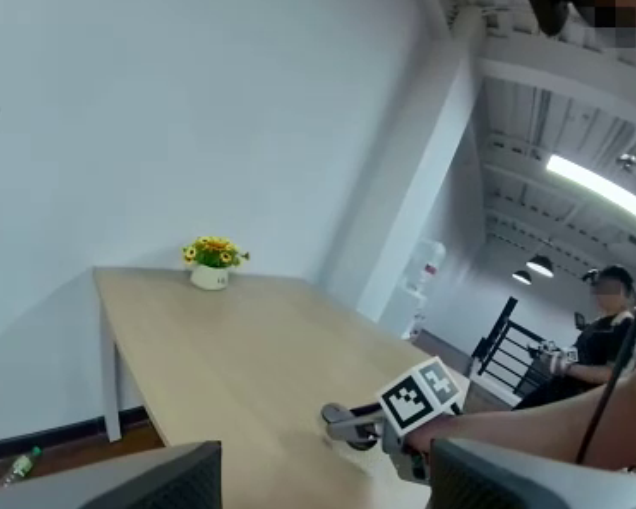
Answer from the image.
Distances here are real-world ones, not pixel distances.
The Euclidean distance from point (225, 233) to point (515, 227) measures 5031 mm.
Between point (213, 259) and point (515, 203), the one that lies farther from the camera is point (515, 203).
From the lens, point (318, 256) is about 1508 mm away.
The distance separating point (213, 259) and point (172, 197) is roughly 252 mm.
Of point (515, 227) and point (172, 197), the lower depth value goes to point (172, 197).
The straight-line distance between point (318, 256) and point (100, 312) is 1089 mm.
